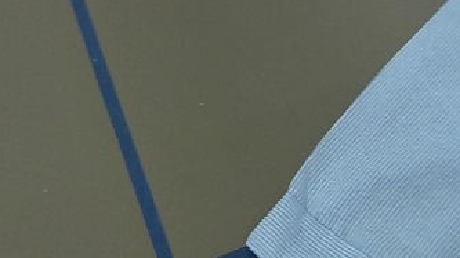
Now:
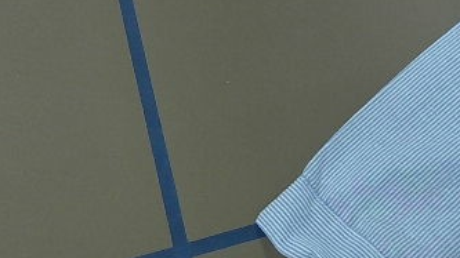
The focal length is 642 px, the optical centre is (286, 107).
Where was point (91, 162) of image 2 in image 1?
[70, 200]
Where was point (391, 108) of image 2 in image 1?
[371, 114]
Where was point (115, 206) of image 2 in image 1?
[99, 243]
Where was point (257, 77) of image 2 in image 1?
[233, 96]
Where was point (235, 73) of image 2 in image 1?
[209, 94]
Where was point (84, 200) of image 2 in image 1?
[66, 241]
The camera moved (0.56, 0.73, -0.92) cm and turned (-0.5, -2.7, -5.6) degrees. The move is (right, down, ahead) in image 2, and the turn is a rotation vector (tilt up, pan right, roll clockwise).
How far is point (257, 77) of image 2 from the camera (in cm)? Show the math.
In image 1: (233, 96)
Lens distortion: small
Without the rotation = (233, 96) rotated by (0.5, 2.7, 5.6) degrees = (265, 87)
Shift in y = 87 - 77 = 10 px
Pixels from centre = 87 - 107 = -20 px
Depth = (focal length * move down - pixels from centre * move ahead) / shift = (642 * 0.73 - (-20) * (-0.92)) / 10 = (468.66 - 18.4) / 10 = 450.26 / 10 = 45.0 cm
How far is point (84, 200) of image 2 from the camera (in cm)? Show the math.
In image 1: (66, 241)
Lens distortion: small
Without the rotation = (66, 241) rotated by (0.5, 2.7, 5.6) degrees = (88, 213)
Shift in y = 213 - 200 = 13 px
Pixels from centre = 213 - 107 = 106 px
Depth = (focal length * move down - pixels from centre * move ahead) / shift = (642 * 0.73 - 106 * (-0.92)) / 13 = (468.66 - (-97.52)) / 13 = 566.18 / 13 = 43.6 cm
